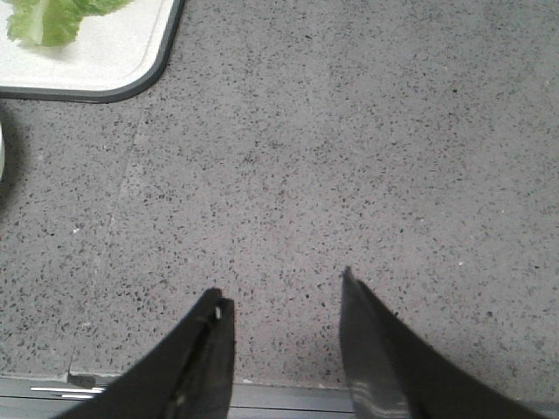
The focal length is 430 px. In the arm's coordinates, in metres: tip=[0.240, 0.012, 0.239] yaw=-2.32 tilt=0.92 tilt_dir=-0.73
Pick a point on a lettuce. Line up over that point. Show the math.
Lettuce: at (39, 22)
Spot straight below the gripper: (295, 392)
Gap right in the image ≈ -0.187 m
Gap up in the image ≈ 0.260 m
Image right, in the arm's axes = (cos(yaw), sin(yaw)) = (cos(-2.32), sin(-2.32)) = (-0.681, -0.732)
Image up, in the arm's axes = (-sin(yaw), cos(yaw)) = (0.732, -0.681)
Move = gap right × image right + gap up × image up = -0.187 × (-0.681, -0.732) + 0.260 × (0.732, -0.681) = (0.318, -0.040) m
Target = tip + move = (0.240, 0.012) + (0.318, -0.040) = (0.558, -0.028) m
Length of the move = √(0.318² + (-0.040)²) = 0.321 m
Lined up before the move (within 0.02 m)? 0.321 ≥ 0.02, so no
